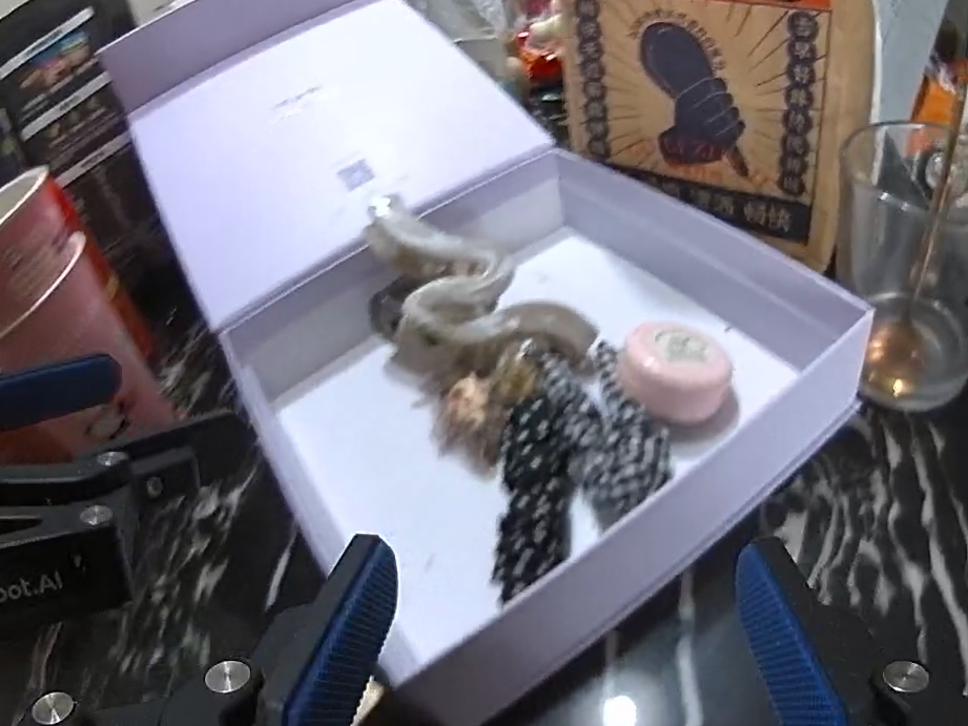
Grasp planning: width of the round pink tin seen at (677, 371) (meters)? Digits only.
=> 0.049
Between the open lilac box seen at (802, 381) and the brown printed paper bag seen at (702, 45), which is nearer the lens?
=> open lilac box
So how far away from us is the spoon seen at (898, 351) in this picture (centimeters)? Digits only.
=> 25.1
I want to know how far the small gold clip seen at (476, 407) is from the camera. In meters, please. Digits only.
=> 0.273
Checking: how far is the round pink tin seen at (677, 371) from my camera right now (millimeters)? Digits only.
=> 262
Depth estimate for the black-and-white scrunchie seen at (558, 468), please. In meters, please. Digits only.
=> 0.254
